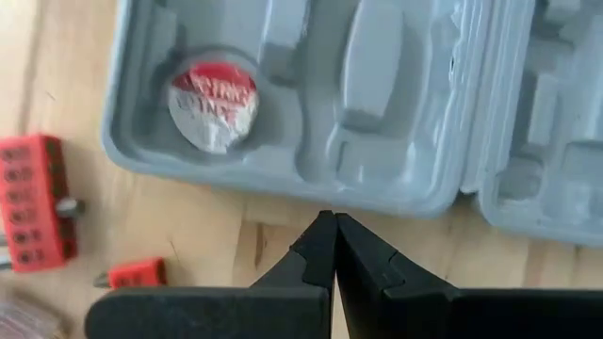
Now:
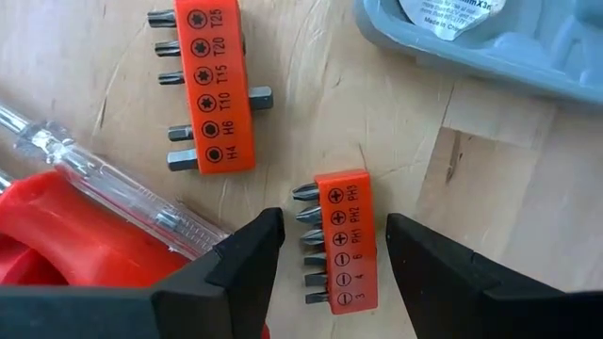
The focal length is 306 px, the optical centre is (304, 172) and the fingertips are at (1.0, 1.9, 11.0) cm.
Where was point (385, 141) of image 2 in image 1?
[193, 234]
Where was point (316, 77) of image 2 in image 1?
[126, 189]
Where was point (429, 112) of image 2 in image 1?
[229, 210]
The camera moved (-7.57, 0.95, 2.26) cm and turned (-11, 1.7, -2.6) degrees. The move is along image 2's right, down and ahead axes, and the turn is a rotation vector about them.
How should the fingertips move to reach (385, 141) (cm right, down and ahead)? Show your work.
Same point in image 1: (193, 234)
Lens distortion: small
Without the rotation = (193, 234) rotated by (11, -1.7, 2.6) degrees = (183, 170)
Parallax in x = 183 − 385 = -202 px
Pixels from centre = 183 − 304 = -121 px
Depth = (focal length × move right − pixels from centre × move ahead) ÷ parallax = (306 × (-7.57) − (-121) × 2.26) ÷ (-202) = (-2316.42 − (-273.46)) ÷ (-202) = -2042.96 ÷ (-202) = 10.1 cm
Right of the camera = (x − centre x) × depth ÷ focal length = (385 − 304) × 10.1 ÷ 306 = 2.7 cm
Down from the camera = (y − centre y) × depth ÷ focal length = (141 − 172) × 10.1 ÷ 306 = -1.0 cm
From the fingertips = (right, down, depth) − fingertips = (2.7, -1.0, 10.1) − (1.0, 1.9, 11.0) = (1.7, -2.9, -0.9) cm
Would the fingertips close on that exact spot? no
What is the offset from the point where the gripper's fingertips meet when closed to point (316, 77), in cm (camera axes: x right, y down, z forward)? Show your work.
Same point in image 1: (126, 189)
Lens distortion: small
Without the rotation = (126, 189) rotated by (11, -1.7, 2.6) degrees = (112, 121)
Parallax in x = 112 − 316 = -204 px
Pixels from centre = 112 − 304 = -192 px
Depth = (focal length × move right − pixels from centre × move ahead) ÷ parallax = (306 × (-7.57) − (-192) × 2.26) ÷ (-204) = (-2316.42 − (-433.92)) ÷ (-204) = -1882.5 ÷ (-204) = 9.2 cm
Right of the camera = (x − centre x) × depth ÷ focal length = (316 − 304) × 9.2 ÷ 306 = 0.4 cm
Down from the camera = (y − centre y) × depth ÷ focal length = (77 − 172) × 9.2 ÷ 306 = -2.9 cm
From the fingertips = (right, down, depth) − fingertips = (0.4, -2.9, 9.2) − (1.0, 1.9, 11.0) = (-0.6, -4.8, -1.8) cm
Would the fingertips close on that exact spot? no
